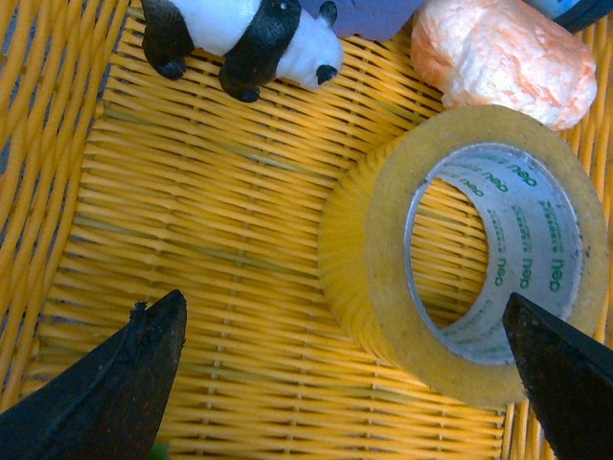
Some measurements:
[INFO] the tape at (524, 181) up/down offset (gripper frame): up: 0.8 centimeters
[INFO] forward TCP travel left to the tape at (524, 181): 6.7 centimeters
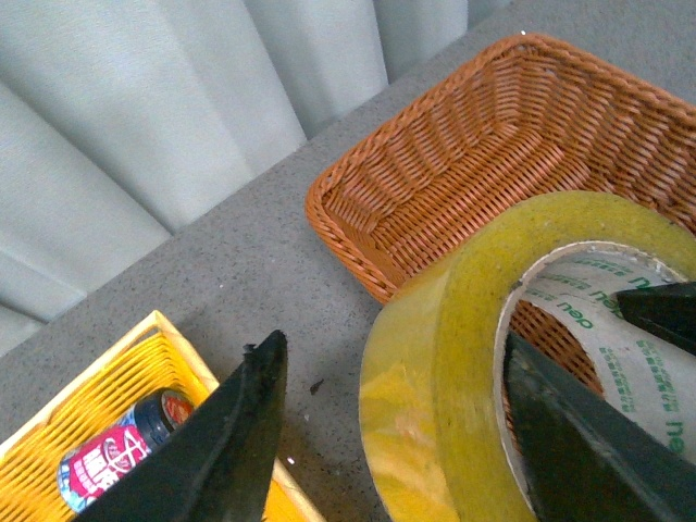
[INFO] the tape at (436, 437) up/down offset (gripper frame): down: 0.3 centimeters
